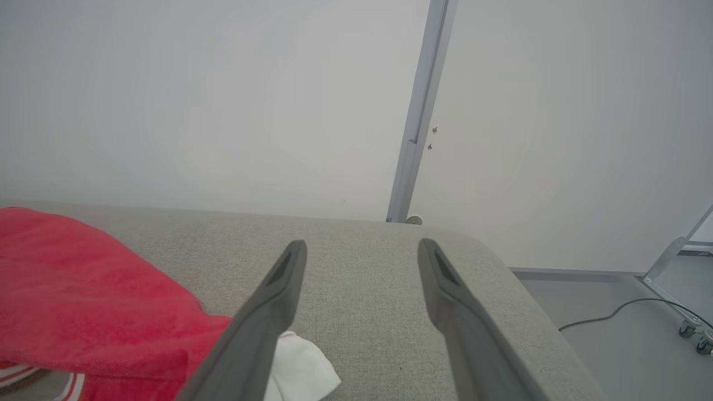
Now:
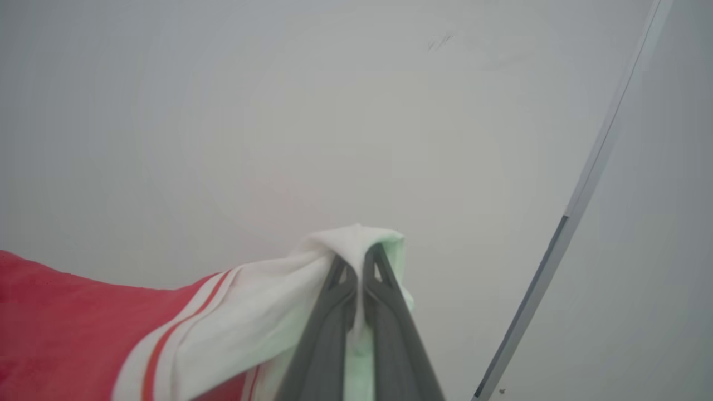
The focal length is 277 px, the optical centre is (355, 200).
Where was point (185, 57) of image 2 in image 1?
out of view
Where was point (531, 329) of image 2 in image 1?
[452, 52]
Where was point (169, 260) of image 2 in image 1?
[82, 44]
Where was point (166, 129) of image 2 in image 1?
out of view
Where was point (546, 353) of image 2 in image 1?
[467, 75]
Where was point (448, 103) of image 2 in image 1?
out of view
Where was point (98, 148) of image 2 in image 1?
out of view
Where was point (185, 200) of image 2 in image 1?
out of view
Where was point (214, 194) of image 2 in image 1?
out of view
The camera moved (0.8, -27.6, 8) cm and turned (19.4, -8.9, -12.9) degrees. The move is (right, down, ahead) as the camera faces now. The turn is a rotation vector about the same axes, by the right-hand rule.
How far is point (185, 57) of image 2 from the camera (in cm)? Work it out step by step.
In image 1: out of view, so can't triangulate
Depth ≈ 41.7 cm
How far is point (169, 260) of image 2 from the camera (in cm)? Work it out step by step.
In image 1: (82, 44)
Lens distortion: too large to triangulate
Depth ≈ 47.3 cm
